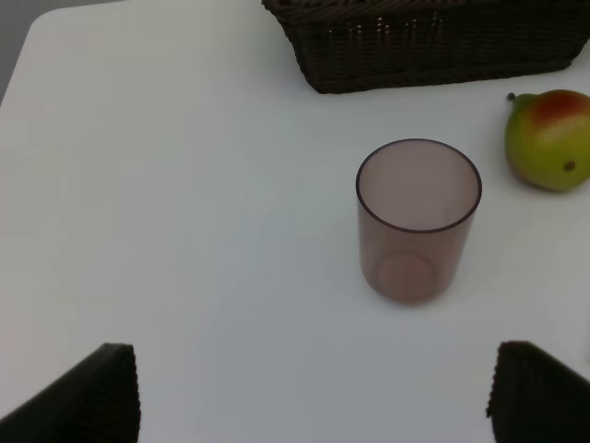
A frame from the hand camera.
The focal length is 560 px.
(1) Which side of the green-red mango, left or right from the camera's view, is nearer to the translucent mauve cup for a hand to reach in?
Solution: left
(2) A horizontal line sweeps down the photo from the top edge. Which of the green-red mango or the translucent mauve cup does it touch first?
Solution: the green-red mango
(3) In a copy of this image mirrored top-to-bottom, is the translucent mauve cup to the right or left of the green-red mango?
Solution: left
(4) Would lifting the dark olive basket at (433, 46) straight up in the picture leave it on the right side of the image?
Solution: yes
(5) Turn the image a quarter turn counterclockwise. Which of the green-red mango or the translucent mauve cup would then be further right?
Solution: the translucent mauve cup
